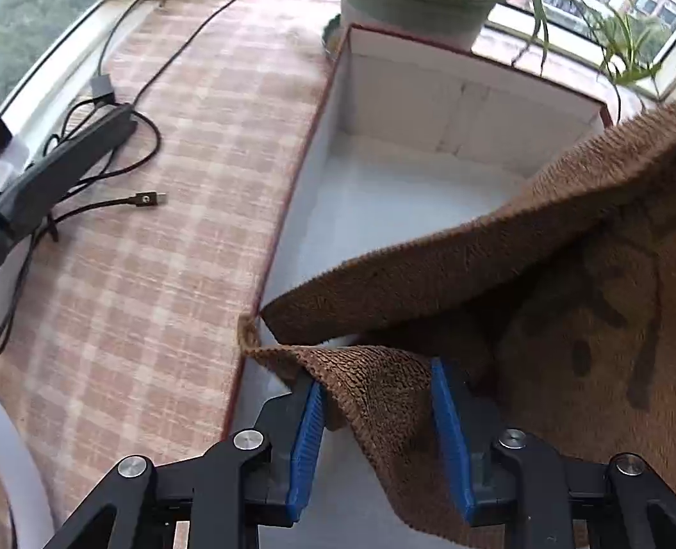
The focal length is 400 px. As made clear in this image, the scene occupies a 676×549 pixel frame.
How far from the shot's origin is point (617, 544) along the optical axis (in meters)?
0.045

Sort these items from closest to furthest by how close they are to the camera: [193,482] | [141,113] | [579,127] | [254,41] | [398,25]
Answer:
[193,482]
[579,127]
[398,25]
[141,113]
[254,41]

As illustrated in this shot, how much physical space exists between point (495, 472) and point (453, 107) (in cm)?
25.4

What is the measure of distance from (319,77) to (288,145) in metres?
0.089

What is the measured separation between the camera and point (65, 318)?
9.10 inches

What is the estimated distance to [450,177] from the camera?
29.5 cm

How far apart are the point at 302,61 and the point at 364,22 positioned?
0.085 meters

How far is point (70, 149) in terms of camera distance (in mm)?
218

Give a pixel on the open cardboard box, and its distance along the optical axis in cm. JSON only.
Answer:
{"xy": [389, 145], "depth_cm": 30.2}

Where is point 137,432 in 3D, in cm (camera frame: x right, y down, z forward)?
(-12.8, 9.8, 21.1)

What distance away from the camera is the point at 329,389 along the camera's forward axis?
0.104m

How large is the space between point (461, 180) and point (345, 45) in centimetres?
14.2

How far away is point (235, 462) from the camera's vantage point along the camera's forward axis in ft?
0.234

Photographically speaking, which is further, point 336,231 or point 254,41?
point 254,41

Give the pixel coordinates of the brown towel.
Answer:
(613,299)

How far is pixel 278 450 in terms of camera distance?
79 mm

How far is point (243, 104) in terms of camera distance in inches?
12.32

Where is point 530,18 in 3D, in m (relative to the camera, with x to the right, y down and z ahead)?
(0.244, -0.338, 0.394)
